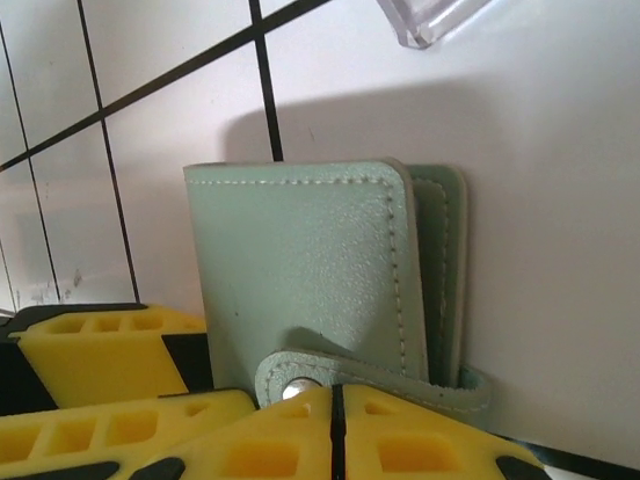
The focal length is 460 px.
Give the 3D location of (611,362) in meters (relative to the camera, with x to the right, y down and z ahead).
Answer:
(0.049, 0.021, 0.076)

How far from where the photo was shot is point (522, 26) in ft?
0.250

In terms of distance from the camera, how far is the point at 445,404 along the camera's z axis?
8.2cm

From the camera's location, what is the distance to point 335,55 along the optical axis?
103mm

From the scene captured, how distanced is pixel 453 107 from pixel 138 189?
0.131 m

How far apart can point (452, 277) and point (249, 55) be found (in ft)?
0.261

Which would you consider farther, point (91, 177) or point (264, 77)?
point (91, 177)

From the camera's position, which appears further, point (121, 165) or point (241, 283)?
point (121, 165)

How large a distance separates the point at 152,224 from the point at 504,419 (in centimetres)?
13.7

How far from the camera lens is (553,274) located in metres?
0.080

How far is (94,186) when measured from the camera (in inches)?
8.01

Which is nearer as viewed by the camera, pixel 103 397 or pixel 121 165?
pixel 103 397

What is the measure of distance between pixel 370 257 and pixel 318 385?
0.095 feet

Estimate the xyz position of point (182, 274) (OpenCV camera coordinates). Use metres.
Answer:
(-0.049, 0.012, 0.166)

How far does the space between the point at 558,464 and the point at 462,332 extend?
0.030 meters

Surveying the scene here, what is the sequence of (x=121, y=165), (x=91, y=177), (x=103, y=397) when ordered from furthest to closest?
(x=91, y=177)
(x=121, y=165)
(x=103, y=397)

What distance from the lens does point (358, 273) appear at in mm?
85

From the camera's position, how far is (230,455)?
0.067 meters

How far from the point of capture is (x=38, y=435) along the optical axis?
3.81 inches

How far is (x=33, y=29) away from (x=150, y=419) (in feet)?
0.674

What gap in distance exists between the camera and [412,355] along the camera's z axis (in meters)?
0.082

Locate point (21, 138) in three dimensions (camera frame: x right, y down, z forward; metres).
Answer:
(-0.168, -0.057, 0.258)

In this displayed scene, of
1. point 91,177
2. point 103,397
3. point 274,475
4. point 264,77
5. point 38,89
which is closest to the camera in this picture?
point 274,475
